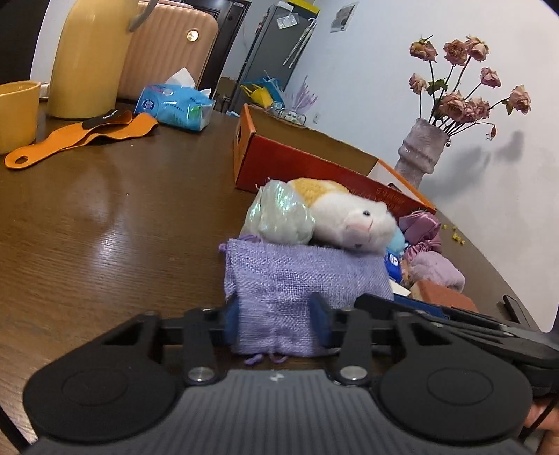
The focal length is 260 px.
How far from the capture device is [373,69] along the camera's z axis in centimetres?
132.1

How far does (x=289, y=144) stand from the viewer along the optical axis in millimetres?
500

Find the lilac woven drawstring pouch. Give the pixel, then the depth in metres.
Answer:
(299, 282), 0.163 metres

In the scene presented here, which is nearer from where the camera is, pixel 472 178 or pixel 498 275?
pixel 498 275

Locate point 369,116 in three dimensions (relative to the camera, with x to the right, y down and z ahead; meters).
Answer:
(0.517, -0.674, 1.329)

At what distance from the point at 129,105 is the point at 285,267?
1.635ft

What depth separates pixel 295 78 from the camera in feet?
8.312

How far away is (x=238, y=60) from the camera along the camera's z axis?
373.5 centimetres

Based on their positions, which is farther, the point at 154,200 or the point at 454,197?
the point at 454,197

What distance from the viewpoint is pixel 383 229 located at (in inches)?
8.28

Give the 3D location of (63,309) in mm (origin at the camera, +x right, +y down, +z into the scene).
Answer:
(-124, 43, 108)

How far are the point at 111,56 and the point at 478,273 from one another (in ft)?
2.698

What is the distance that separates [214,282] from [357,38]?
2.103 meters

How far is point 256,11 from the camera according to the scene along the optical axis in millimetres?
3221

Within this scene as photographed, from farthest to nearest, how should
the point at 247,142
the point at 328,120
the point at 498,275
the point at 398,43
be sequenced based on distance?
1. the point at 328,120
2. the point at 398,43
3. the point at 498,275
4. the point at 247,142

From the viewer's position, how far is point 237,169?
0.317 metres

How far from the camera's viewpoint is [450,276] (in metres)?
0.262

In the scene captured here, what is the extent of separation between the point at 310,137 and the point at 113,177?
1.265 ft
